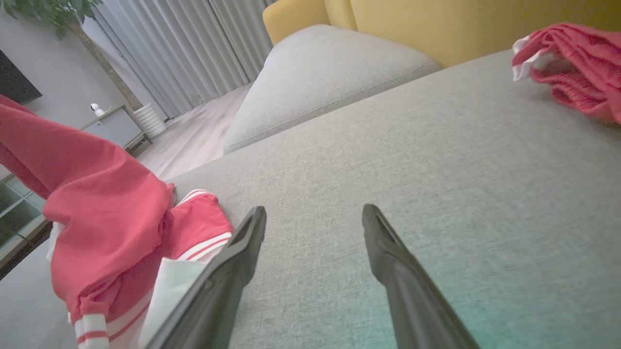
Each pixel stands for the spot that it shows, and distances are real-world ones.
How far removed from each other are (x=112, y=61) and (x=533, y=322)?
4168 mm

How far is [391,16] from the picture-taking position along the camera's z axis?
73.5 centimetres

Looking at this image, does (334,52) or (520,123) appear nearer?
(520,123)

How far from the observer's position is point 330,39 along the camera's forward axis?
103.6 centimetres

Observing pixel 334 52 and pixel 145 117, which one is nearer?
pixel 334 52

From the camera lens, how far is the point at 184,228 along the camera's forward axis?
0.22m

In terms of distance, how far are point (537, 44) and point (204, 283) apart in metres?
0.28

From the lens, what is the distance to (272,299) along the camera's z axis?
0.499ft

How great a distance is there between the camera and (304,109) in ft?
1.76

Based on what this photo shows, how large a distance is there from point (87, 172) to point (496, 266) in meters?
0.37

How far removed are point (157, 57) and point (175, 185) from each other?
3.82m

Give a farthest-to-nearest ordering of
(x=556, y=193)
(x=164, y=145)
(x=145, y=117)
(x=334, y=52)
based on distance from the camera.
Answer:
1. (x=145, y=117)
2. (x=164, y=145)
3. (x=334, y=52)
4. (x=556, y=193)

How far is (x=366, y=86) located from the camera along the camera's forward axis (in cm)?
51.1

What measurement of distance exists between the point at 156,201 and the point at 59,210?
77mm

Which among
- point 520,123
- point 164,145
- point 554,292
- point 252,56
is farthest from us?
point 252,56

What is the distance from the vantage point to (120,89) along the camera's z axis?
2772 mm

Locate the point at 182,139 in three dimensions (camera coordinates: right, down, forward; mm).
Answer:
(-1253, -532, 2315)

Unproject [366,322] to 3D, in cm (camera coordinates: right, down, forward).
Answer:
(2.9, 6.8, 12.5)

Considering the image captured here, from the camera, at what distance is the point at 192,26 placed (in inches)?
116.72

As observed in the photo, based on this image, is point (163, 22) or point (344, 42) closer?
point (344, 42)

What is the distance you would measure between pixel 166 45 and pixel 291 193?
12.914ft

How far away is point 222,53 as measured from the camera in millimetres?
3166

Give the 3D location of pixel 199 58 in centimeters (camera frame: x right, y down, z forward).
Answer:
(-150.9, -183.4, 318.8)
